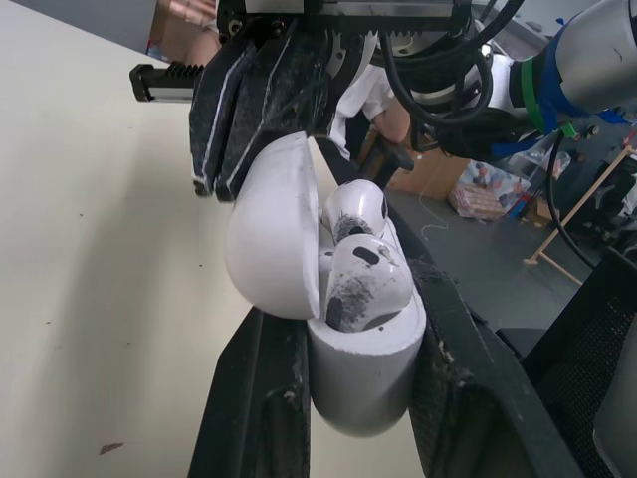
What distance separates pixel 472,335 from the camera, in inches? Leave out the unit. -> 2.4
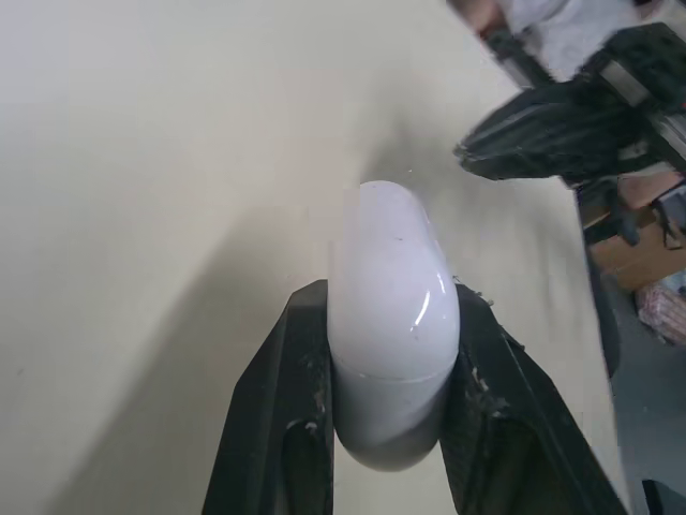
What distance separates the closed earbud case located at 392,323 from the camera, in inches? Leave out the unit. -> 2.3
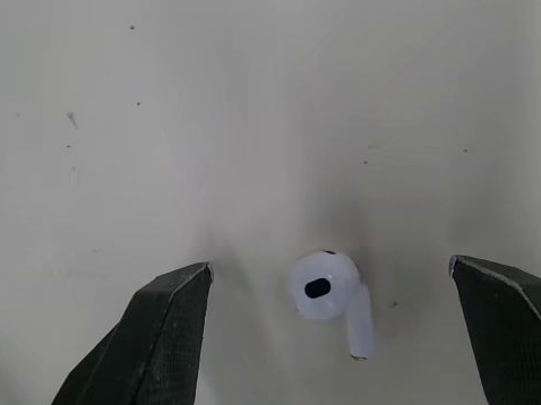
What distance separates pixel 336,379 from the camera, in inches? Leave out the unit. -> 4.3
